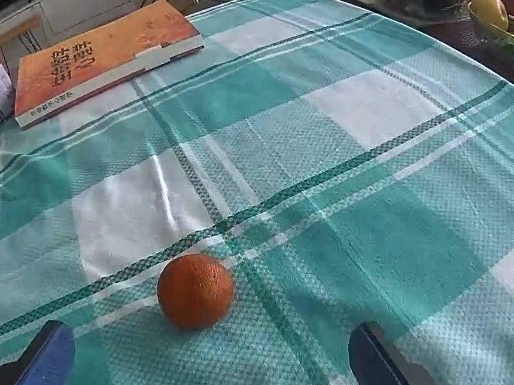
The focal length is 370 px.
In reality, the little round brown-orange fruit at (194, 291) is 3.2 cm wide.
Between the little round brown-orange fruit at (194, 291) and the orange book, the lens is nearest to the little round brown-orange fruit.
